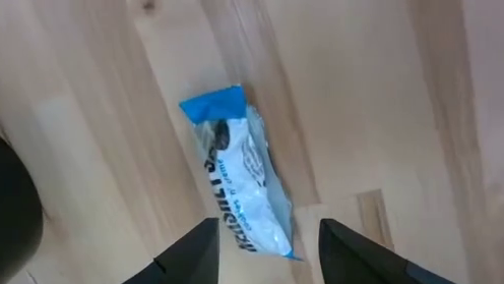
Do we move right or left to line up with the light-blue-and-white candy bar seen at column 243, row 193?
For alignment with the light-blue-and-white candy bar seen at column 243, row 193, the direction of travel is left.

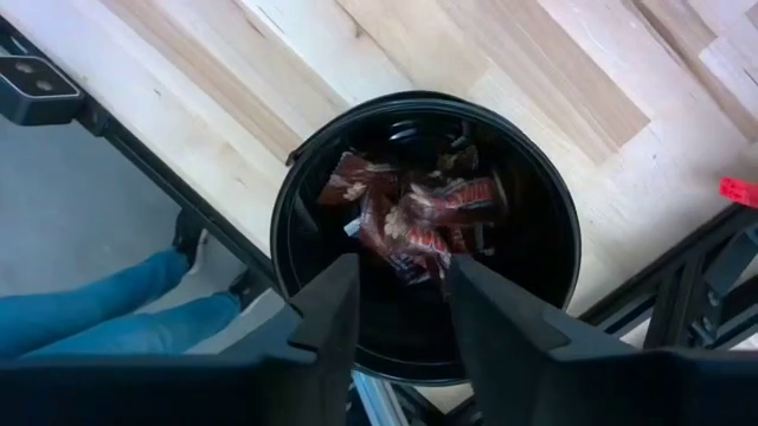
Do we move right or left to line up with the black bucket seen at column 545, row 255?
For alignment with the black bucket seen at column 545, row 255, the direction of travel is right.

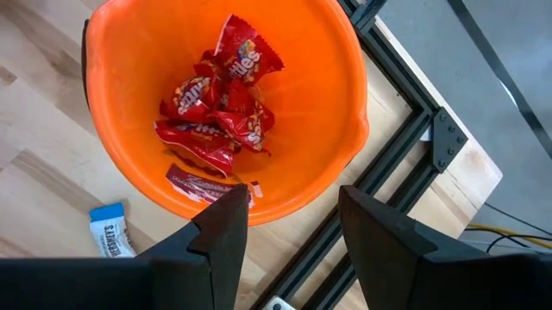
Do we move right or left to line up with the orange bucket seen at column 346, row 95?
For alignment with the orange bucket seen at column 346, row 95, the direction of travel is right.

